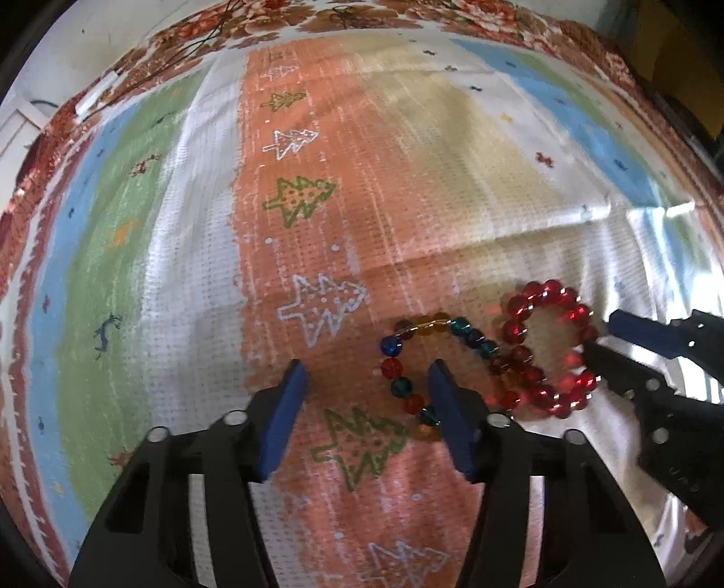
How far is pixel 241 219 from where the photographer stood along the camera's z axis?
148 millimetres

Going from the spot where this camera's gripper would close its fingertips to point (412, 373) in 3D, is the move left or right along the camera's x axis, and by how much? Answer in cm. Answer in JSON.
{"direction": "right", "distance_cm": 2.1}

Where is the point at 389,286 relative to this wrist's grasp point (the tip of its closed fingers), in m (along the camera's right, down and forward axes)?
(0.011, -0.041, 0.003)

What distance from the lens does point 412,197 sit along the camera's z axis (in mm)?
152

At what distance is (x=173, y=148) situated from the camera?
7.03 inches

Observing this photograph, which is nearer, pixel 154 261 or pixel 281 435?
pixel 281 435

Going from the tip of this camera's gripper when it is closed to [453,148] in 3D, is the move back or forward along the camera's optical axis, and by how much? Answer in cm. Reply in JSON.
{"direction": "forward", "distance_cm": 3.8}

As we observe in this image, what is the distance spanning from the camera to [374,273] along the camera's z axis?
136 mm

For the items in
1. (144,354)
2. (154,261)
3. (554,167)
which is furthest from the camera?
(554,167)

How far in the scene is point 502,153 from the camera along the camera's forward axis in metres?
0.169

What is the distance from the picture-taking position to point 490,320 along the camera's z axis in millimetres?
127

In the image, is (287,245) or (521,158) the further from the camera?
(521,158)

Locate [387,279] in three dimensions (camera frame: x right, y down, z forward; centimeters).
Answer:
(1.0, -0.9, 13.5)

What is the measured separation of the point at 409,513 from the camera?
0.095m

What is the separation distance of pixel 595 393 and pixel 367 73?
32.7 cm

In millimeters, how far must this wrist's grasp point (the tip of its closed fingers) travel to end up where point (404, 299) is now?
39

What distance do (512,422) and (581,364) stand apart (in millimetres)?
87

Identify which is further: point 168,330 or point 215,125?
point 215,125

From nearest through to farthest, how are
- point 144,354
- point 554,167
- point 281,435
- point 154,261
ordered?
point 281,435, point 144,354, point 154,261, point 554,167

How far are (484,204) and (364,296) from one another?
9.2 centimetres

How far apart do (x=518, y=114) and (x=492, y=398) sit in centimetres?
25.6

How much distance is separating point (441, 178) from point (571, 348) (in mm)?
126

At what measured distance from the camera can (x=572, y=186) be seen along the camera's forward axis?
160mm

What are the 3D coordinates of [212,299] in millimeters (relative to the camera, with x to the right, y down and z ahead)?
(-80, 0, 129)

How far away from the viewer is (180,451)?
61mm

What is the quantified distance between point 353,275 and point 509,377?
0.300 feet

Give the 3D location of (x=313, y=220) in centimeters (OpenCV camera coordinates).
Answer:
(-2.9, -4.3, 14.7)
